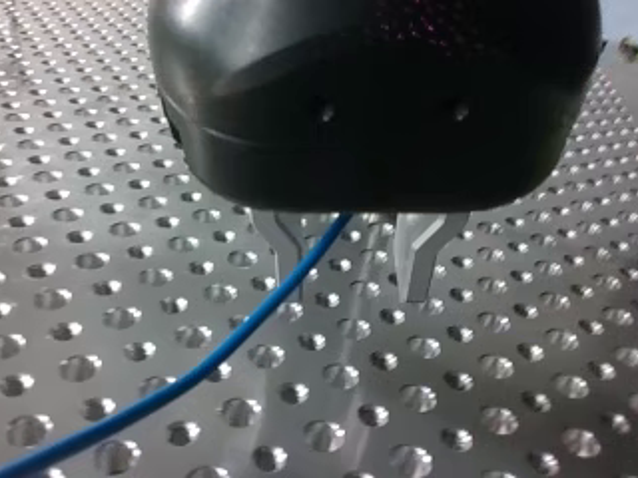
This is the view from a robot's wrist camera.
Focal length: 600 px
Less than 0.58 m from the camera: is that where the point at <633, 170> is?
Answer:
yes
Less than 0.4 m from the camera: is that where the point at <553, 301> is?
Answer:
yes
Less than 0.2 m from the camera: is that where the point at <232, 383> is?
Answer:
yes
